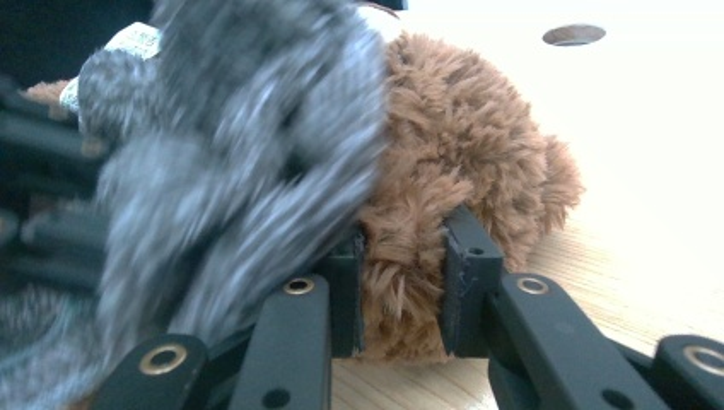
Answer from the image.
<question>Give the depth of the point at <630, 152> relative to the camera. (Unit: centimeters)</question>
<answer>20.9 cm.</answer>
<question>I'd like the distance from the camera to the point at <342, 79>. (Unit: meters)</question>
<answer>0.098 m.</answer>
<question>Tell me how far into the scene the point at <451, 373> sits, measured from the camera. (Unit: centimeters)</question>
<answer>14.7 cm.</answer>
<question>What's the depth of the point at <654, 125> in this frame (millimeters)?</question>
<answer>220 mm.</answer>
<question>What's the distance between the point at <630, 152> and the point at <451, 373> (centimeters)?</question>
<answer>16.4 cm.</answer>
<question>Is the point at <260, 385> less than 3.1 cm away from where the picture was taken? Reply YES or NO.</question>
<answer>NO.</answer>
